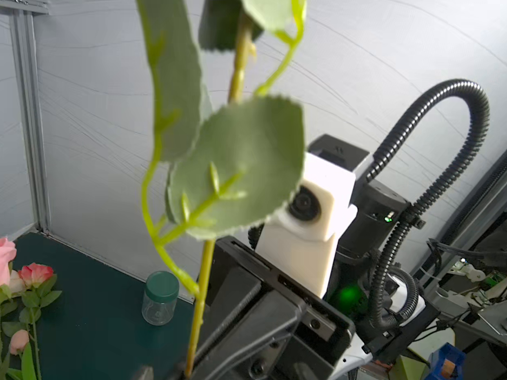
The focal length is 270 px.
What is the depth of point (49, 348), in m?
0.600
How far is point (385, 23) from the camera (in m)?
0.456
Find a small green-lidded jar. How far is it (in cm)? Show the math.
Location: (161, 296)
Edge pixels: (143, 295), (176, 301)
Apparent span = √((176 − 143)² + (301 − 295)²) = 34 px
Physical span ≈ 8.0 cm
Depth = focal length × physical span / apparent span = 270 × 8.0 / 34 = 63.5 cm
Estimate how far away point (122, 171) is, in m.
0.728
